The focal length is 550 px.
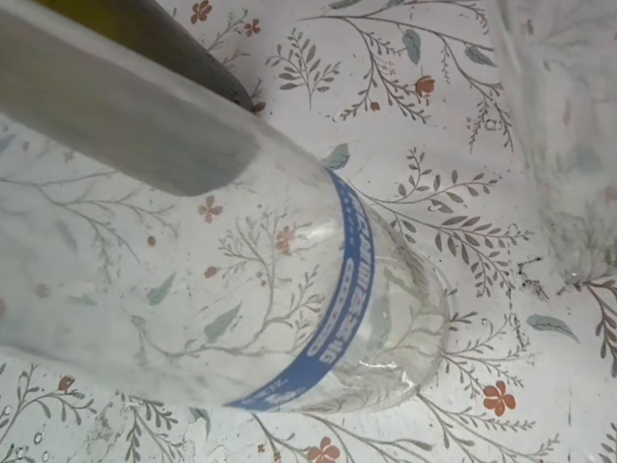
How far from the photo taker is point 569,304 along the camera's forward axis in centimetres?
23.6

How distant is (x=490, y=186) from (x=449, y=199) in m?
0.022

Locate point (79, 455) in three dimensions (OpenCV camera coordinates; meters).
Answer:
(-0.118, 0.113, 0.340)

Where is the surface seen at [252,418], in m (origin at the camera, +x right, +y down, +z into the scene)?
(-0.025, 0.089, 0.297)

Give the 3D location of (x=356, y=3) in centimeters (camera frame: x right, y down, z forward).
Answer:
(3.2, -13.3, 34.0)

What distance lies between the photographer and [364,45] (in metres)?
0.328

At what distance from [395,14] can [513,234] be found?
0.489 feet

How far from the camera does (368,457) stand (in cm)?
26.3

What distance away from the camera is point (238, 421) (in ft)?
0.987

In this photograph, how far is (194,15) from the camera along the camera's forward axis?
0.398 m

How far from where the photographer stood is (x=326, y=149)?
0.321 meters

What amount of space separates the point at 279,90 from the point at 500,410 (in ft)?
0.711

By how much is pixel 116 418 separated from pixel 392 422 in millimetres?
159

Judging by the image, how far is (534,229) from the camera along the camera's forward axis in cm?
25.3

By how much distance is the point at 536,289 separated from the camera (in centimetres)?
24.5

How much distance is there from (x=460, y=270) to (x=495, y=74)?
0.104 meters

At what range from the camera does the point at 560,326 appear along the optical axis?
23.6 centimetres
